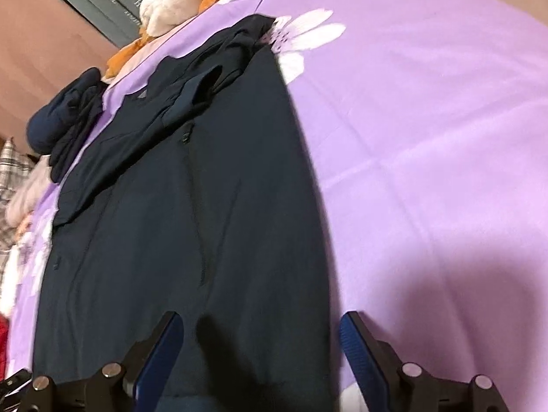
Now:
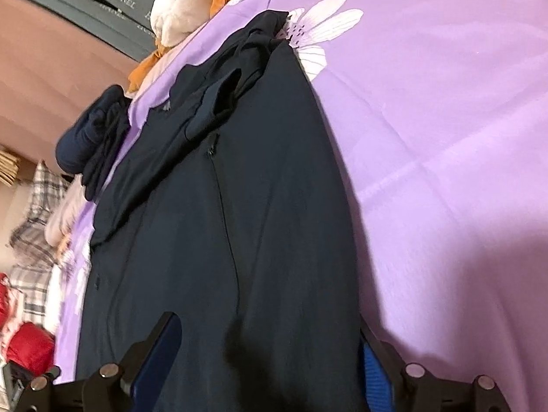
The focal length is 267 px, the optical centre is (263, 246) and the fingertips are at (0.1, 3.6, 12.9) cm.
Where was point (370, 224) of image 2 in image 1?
[330, 211]
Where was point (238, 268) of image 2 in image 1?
[204, 250]
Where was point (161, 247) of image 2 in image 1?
[126, 227]
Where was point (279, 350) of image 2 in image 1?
[245, 330]
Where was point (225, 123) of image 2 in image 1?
[201, 115]
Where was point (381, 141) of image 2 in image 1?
[345, 140]
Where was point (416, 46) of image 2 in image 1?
[388, 63]
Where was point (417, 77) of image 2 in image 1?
[385, 89]
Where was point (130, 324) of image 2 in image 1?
[93, 305]
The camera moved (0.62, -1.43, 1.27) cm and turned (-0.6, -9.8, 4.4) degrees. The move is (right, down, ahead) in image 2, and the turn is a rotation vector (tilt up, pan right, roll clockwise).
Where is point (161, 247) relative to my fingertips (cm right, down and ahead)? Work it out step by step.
Match in image 1: (126, 227)
Lens distortion: too large to triangulate
Estimated depth ~ 24.3 cm
Right of the camera ~ -9.8 cm
Down from the camera ~ 0.1 cm
Offset = (right, down, depth) - fingertips = (-9.8, 0.1, 24.3) - (0.1, 3.6, 12.9) = (-9.9, -3.5, 11.4) cm
Between the fingers? no
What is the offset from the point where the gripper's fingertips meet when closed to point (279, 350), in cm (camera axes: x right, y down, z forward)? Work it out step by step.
Match in image 1: (245, 330)
Lens distortion: too large to triangulate
Estimated depth ~ 11.9 cm
Right of the camera ~ 0.8 cm
Down from the camera ~ 4.9 cm
Offset = (right, down, depth) - fingertips = (0.8, 4.9, 11.9) - (0.1, 3.6, 12.9) = (0.7, 1.3, -1.0) cm
Between the fingers? yes
